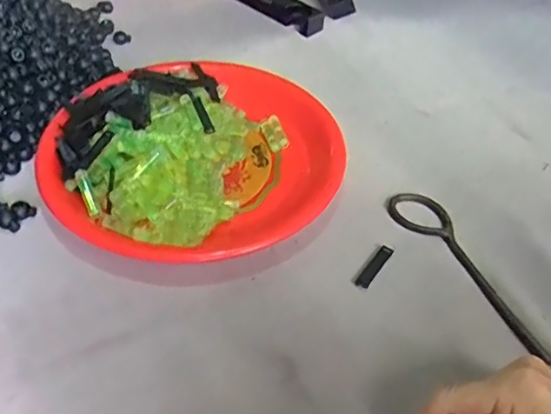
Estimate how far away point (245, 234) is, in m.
0.487
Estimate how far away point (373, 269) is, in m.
0.448
